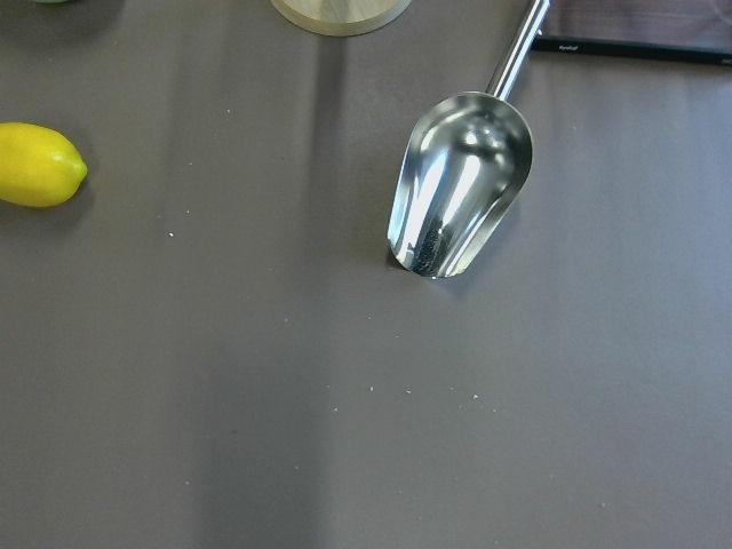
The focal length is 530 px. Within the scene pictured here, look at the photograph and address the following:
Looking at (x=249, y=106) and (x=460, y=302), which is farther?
(x=249, y=106)

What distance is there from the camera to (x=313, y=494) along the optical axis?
0.397m

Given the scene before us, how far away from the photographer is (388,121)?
0.457 metres

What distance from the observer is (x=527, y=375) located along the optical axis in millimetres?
414

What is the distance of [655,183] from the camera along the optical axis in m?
0.445

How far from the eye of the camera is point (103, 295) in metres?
0.427

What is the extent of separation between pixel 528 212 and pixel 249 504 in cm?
31.9

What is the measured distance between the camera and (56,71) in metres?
0.466

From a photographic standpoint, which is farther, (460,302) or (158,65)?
(158,65)

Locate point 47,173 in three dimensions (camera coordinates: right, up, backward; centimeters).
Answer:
(-24.0, 7.5, -39.6)

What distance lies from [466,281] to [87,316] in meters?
0.306

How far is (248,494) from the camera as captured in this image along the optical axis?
39.7cm

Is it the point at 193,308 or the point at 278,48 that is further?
the point at 278,48

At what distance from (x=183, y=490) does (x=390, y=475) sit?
156mm

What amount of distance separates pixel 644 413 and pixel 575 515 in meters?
0.094

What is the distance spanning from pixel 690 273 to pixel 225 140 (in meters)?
0.402

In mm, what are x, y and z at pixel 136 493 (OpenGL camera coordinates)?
(-173, -166, -397)

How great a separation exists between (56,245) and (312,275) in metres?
0.213

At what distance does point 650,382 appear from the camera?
1.355 feet

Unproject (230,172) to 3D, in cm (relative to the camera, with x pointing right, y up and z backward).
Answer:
(-11.6, 8.5, -44.8)

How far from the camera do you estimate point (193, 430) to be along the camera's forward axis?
1.332 ft
